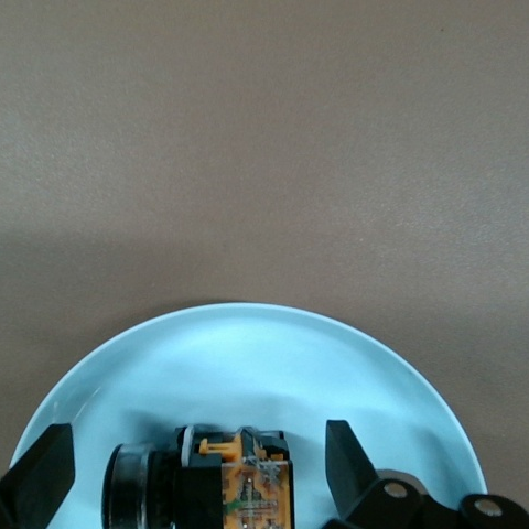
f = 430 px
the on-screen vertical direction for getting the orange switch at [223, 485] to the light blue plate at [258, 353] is up
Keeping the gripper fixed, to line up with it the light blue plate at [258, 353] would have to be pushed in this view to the left.
